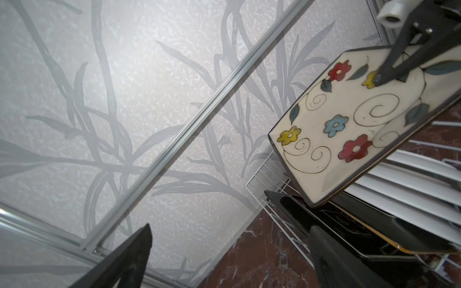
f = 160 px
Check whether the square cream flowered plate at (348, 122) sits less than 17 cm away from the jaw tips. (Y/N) N.
